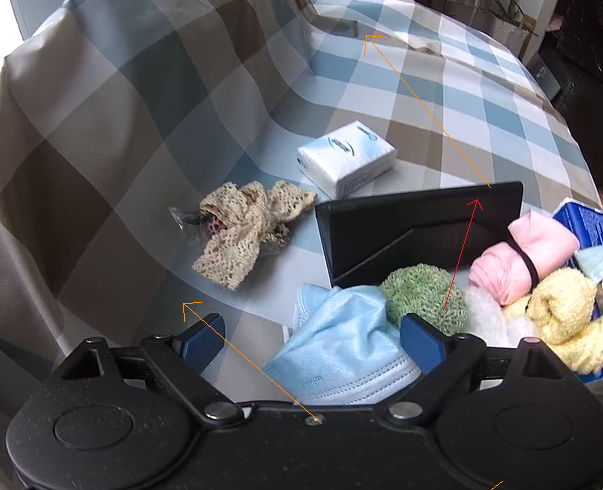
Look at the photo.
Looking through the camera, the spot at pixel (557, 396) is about 50 millimetres away.
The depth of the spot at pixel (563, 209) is 205 millimetres.
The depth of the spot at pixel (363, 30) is 428 millimetres.
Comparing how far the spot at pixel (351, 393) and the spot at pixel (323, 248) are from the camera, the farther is the spot at pixel (323, 248).
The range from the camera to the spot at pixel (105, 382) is 62 millimetres.
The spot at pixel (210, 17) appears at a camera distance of 209 millimetres.
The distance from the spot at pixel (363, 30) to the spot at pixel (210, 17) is 328 millimetres.
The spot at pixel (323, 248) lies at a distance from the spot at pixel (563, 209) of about 219 millimetres.
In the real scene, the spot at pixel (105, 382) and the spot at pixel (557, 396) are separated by 112 millimetres, point to point.
